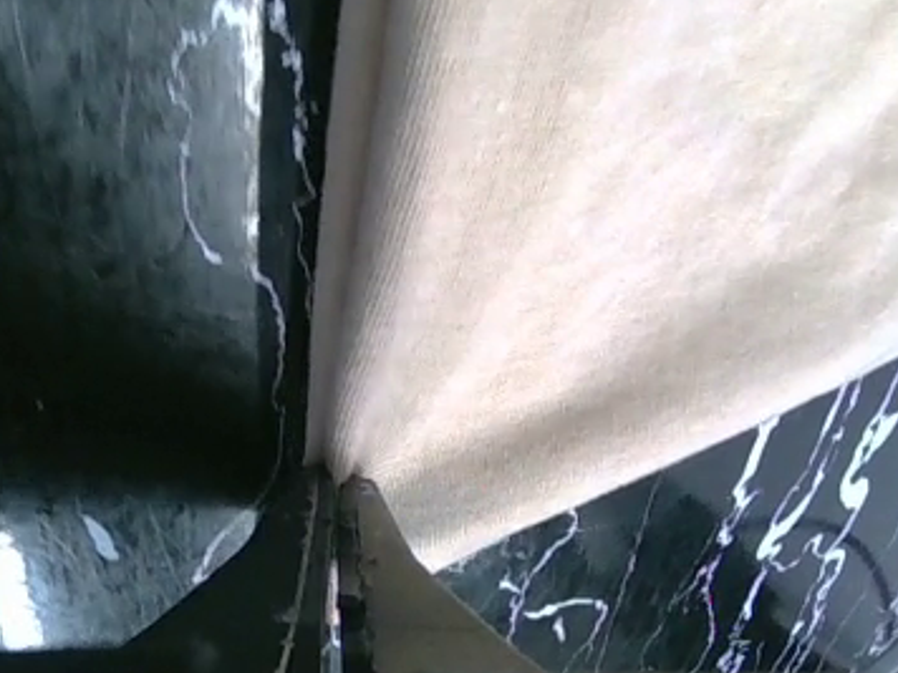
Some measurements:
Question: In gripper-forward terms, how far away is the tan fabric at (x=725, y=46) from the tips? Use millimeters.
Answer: 56

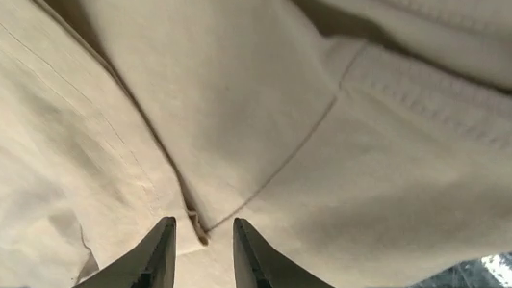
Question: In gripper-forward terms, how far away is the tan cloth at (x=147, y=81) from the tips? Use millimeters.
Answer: 42

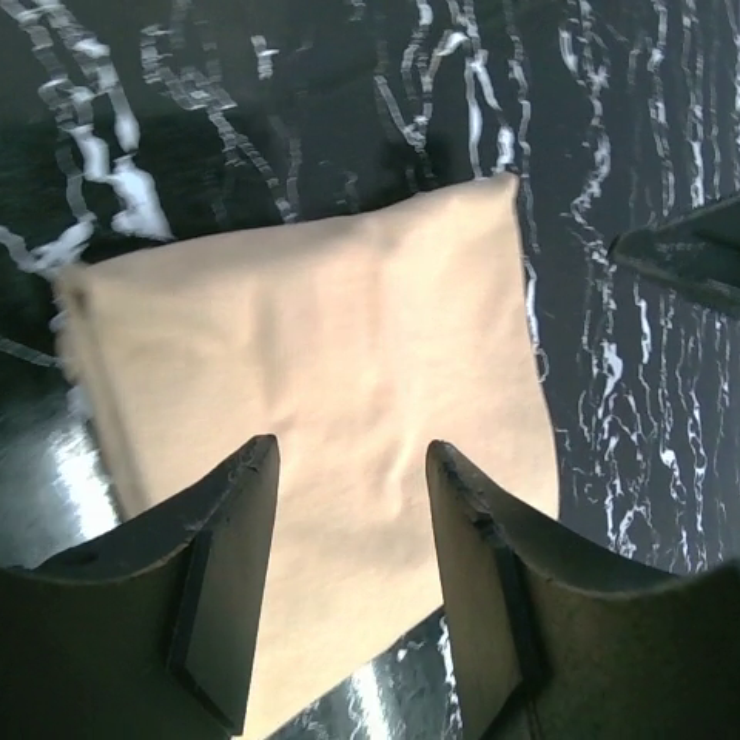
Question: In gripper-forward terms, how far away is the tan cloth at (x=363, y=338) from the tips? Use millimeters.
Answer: 97

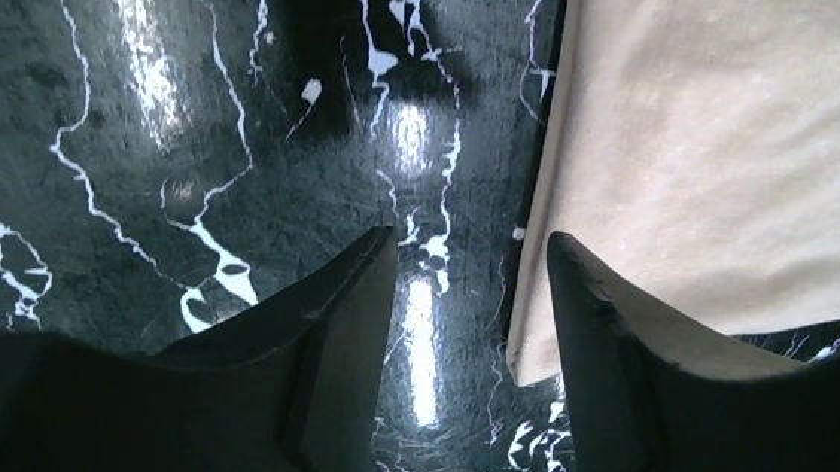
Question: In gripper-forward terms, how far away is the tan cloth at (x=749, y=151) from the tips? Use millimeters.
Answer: 66

